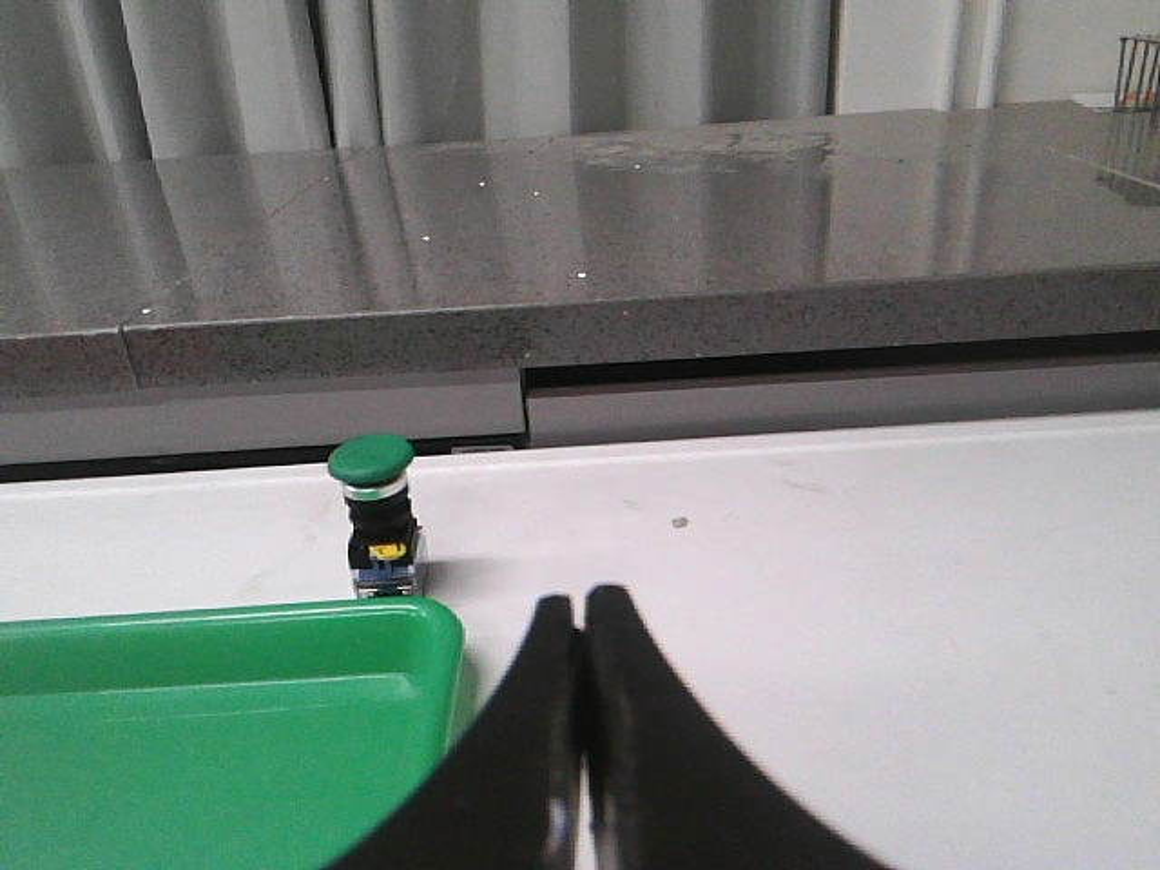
<question>Edge to edge, how wide is the green button?
A: 1.7 centimetres
B: 3.7 centimetres</question>
<answer>B</answer>
<question>Estimate how far from the lens the green button is.
A: 60.5 centimetres
B: 39.7 centimetres
C: 140.1 centimetres
D: 92.0 centimetres</question>
<answer>B</answer>
